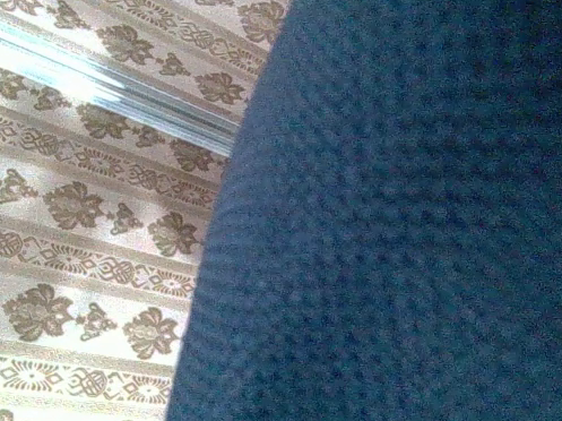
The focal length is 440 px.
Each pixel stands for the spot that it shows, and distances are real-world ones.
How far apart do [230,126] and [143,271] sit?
10.43 inches

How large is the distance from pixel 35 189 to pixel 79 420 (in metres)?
0.287

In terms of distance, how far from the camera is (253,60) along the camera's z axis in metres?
0.599

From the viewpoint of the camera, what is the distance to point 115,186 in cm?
62.6

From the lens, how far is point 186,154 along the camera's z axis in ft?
2.293

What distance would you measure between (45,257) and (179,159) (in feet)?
0.771

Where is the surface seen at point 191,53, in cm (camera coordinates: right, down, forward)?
(-11.9, -20.9, 60.2)

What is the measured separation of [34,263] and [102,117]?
0.227m

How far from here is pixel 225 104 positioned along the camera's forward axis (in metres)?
0.686

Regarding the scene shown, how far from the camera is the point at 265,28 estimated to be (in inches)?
21.67

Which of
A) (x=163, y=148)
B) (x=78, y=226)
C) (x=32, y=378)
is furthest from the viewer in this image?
(x=163, y=148)

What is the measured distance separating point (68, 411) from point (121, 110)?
40.7 centimetres

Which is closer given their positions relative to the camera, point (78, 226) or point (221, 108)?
point (78, 226)

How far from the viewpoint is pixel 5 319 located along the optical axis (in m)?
0.509

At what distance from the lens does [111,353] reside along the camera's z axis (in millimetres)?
552

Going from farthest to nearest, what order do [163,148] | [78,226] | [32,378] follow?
[163,148] → [78,226] → [32,378]

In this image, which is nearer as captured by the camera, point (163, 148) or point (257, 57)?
point (257, 57)

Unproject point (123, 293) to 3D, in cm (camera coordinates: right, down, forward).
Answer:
(-20.6, 10.9, 58.4)

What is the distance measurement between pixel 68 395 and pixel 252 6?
0.502 metres

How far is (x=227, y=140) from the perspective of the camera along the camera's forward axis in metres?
0.713

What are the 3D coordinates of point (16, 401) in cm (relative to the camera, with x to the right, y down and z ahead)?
(-29.2, 21.0, 48.8)

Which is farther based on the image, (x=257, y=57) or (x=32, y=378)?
(x=257, y=57)

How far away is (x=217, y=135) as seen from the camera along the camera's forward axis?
0.708 m
